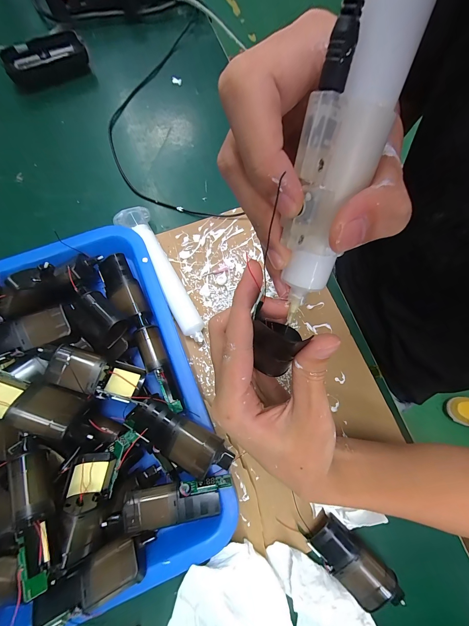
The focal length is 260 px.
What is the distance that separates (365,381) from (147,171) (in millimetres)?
385

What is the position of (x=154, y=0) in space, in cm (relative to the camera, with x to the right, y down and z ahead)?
(-12.7, -49.9, 47.5)

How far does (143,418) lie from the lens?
22.1 cm

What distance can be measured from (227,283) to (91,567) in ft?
0.932

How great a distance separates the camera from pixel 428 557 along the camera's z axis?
0.232 meters

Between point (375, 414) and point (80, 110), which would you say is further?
point (80, 110)

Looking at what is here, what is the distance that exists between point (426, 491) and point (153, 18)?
0.740m

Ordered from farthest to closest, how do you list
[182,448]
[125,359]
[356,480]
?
[125,359] > [182,448] > [356,480]

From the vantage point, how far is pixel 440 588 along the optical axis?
0.718 feet

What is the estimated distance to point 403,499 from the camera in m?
0.183

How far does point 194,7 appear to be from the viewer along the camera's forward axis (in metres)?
0.471

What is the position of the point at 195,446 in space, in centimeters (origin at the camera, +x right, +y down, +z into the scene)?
(-3.1, 11.2, 20.8)

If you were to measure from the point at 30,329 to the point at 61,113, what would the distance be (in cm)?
34.9

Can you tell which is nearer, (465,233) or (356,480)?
(356,480)

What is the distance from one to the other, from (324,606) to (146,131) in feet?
1.862

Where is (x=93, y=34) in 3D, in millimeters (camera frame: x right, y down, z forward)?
(-221, -434, 465)

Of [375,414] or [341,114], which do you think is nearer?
[341,114]

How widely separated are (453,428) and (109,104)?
1497 mm

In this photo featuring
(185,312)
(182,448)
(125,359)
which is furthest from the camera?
(185,312)

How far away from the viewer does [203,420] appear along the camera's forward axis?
234 mm

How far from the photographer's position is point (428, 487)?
192 millimetres

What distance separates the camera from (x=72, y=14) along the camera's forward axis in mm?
467

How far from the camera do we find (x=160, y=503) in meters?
0.198
